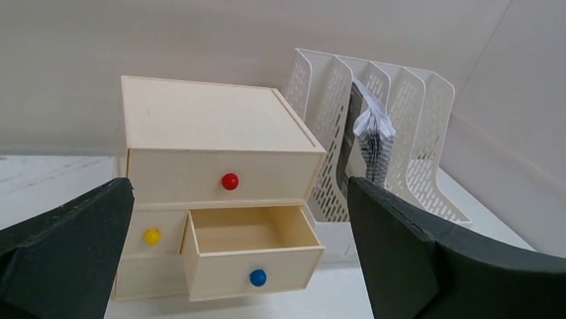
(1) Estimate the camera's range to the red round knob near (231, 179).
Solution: About 0.431 m.
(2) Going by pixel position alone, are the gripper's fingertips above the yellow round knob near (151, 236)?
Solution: Yes.
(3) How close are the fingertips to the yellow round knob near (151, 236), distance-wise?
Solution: About 0.323 m.
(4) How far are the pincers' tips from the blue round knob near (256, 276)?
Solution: About 0.310 m.
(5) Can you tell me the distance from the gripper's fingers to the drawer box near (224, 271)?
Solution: About 0.295 m.
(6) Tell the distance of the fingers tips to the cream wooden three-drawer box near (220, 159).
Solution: About 0.270 m.
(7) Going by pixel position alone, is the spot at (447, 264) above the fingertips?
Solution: No.
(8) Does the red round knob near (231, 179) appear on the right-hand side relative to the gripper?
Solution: No.
